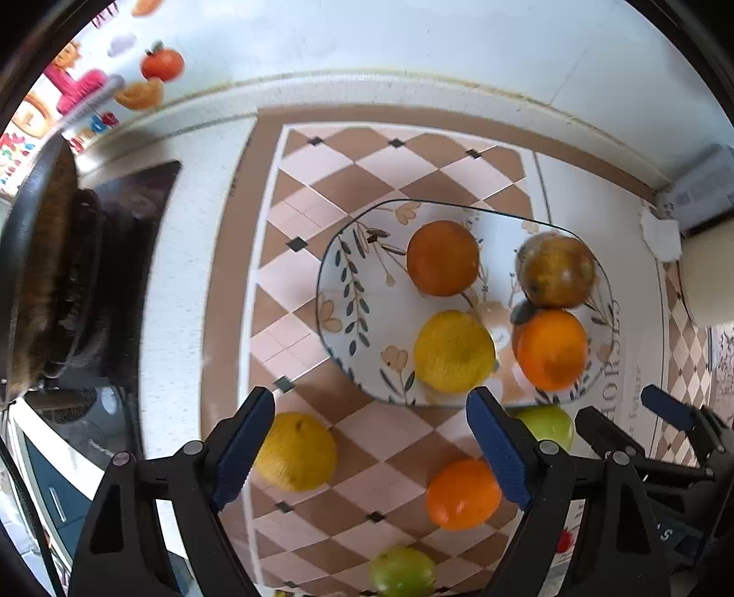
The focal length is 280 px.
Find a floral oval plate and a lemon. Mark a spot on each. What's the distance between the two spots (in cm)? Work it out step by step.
Floral oval plate: at (373, 312), depth ≈ 21.8 cm
Lemon: at (454, 349), depth ≈ 16.2 cm
Gap in the image plane ≈ 5.3 cm
Depth gap = 21.8 − 16.2 = 5.6 cm
Distance = √(gap in the image plane² + depth gap²) = √(5.3² + 5.6²) = 7.7 cm
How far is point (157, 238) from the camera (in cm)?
23.6
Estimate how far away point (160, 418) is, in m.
0.21
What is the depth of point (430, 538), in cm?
19.8
